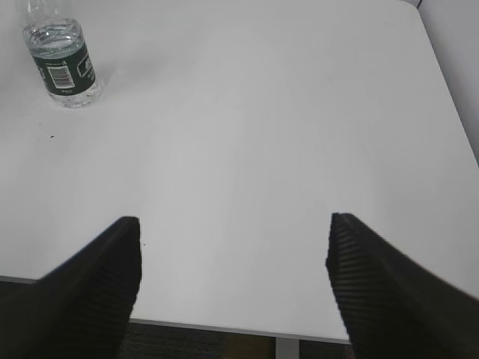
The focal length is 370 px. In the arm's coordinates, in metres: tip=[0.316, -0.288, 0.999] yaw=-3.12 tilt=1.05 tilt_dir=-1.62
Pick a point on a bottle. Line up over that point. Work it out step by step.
Bottle: pixel (54, 39)
Where the gripper would land: (202, 357)
Offset right in the image ≈ -0.165 m
Offset up in the image ≈ 0.282 m
Image right, in the arm's axes = (cos(yaw), sin(yaw)) = (cos(-3.12), sin(-3.12)) = (-1.000, -0.022)
Image up, in the arm's axes = (-sin(yaw), cos(yaw)) = (0.022, -1.000)
Move = offset right × image right + offset up × image up = -0.165 × (-1.000, -0.022) + 0.282 × (0.022, -1.000) = (0.171, -0.278) m
Goal = tip + move = (0.316, -0.288) + (0.171, -0.278) = (0.487, -0.566) m
Distance to move = √(0.171² + (-0.278)²) = 0.326 m
Already lined up (within 0.02 m)? 0.326 ≥ 0.02, so no
